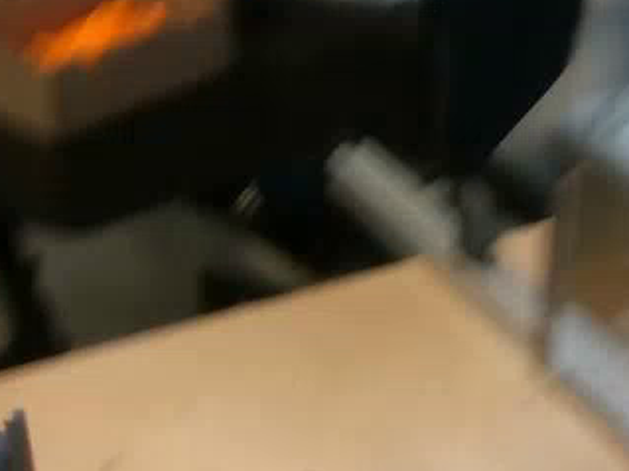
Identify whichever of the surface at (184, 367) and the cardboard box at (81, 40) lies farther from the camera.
cardboard box at (81, 40)
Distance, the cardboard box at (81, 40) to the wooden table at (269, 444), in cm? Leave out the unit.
73.0
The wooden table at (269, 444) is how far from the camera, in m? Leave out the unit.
0.682
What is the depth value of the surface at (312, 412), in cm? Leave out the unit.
70.4
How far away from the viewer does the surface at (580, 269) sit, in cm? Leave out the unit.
34.8
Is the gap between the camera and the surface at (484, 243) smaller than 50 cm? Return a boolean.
false
